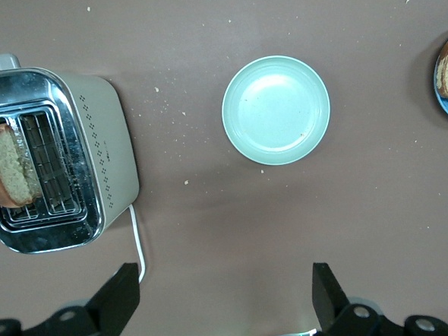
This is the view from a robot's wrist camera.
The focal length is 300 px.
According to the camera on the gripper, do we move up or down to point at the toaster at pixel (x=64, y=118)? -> Up, in the image.
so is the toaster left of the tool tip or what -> Yes.
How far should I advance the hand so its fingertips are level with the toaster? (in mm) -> Approximately 221 mm.
